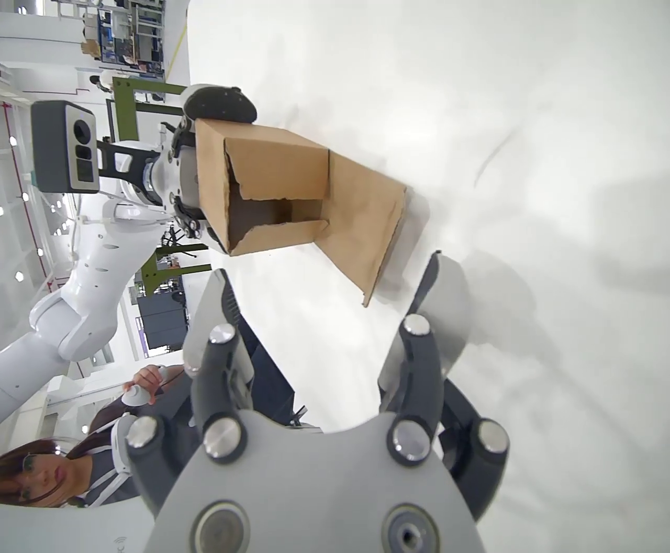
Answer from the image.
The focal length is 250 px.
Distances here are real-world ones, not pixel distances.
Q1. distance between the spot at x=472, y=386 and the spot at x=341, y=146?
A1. 0.172 metres

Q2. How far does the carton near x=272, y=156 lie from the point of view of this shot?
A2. 0.163 metres

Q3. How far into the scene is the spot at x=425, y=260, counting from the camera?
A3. 0.137 metres

